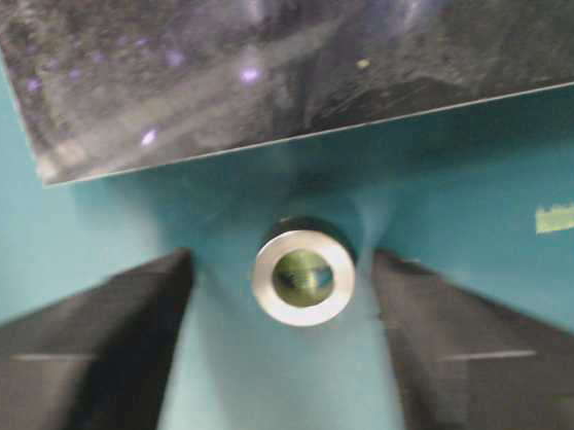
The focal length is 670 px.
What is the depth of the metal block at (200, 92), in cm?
12.7
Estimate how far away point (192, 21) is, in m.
0.123
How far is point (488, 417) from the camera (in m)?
0.082
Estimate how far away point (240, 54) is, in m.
0.124
